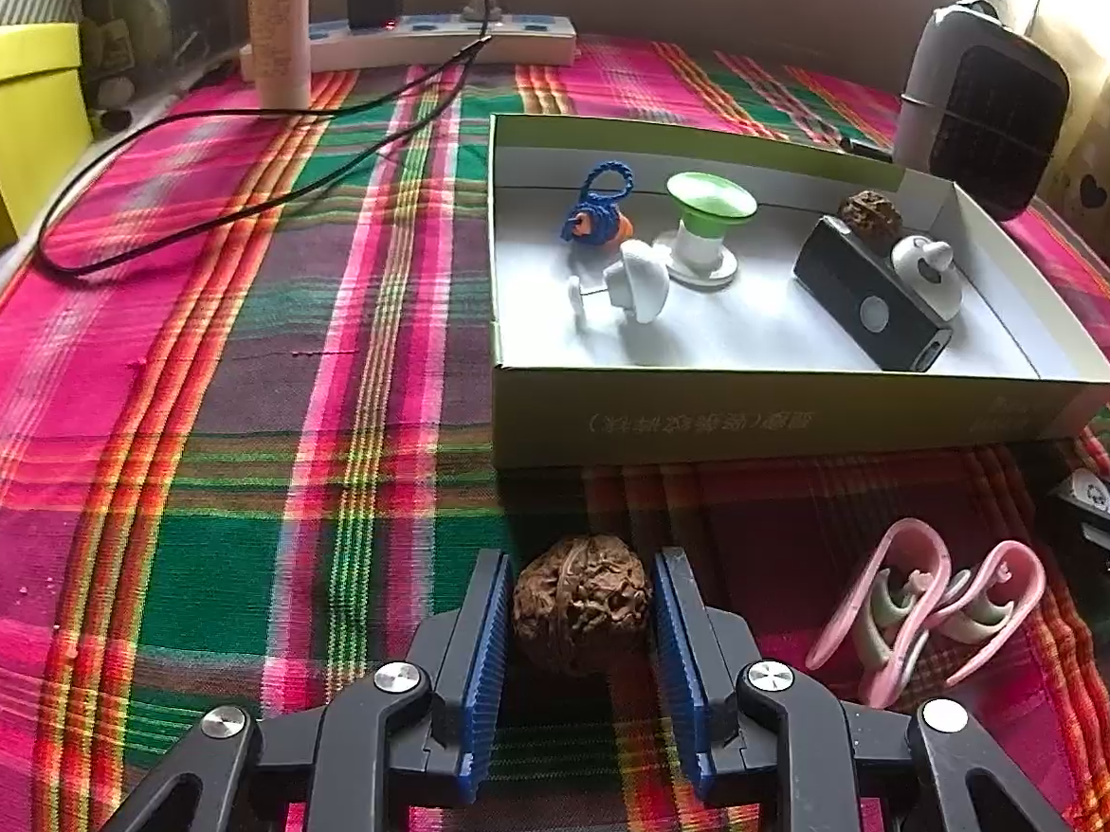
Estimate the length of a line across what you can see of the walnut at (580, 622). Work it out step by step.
True size ≈ 2.8 cm
Edges: (580, 536), (580, 675)
Apparent size = 675 - 536 = 139 px
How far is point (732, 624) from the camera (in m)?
0.09
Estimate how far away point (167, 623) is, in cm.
10.7
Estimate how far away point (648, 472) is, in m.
0.15
